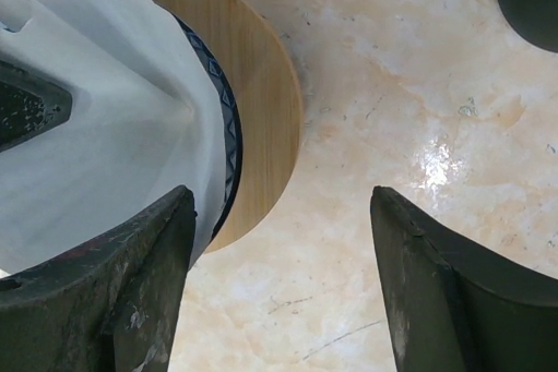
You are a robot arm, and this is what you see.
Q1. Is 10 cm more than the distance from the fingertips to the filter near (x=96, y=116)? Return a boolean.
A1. True

